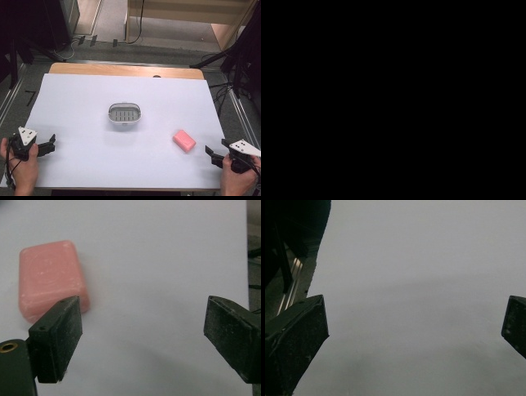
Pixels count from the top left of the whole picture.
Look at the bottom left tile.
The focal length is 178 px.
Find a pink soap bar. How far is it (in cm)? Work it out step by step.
Position in the image: (51, 277)
Edge pixels: (18, 288), (82, 274)
Apparent span = √((82 - 18)² + (288 - 274)²) = 66 px
Physical span ≈ 5.0 cm
Depth = focal length × physical span / apparent span = 178 × 5.0 / 66 = 13.5 cm
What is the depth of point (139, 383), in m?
0.12
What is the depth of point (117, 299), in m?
0.17
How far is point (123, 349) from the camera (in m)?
0.14
